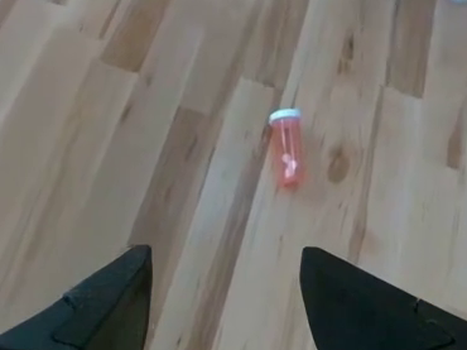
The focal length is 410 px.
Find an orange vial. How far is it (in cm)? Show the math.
Position in the image: (285, 120)
Edges: (284, 109), (288, 187)
Apparent span = √((288 − 284)² + (187 − 109)²) = 78 px
Real span ≈ 6.6 cm
Distance = focal length × real span / apparent span = 410 × 6.6 / 78 = 34.7 cm
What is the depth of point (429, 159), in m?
0.372
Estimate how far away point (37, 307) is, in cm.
30.1
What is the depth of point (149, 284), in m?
0.098
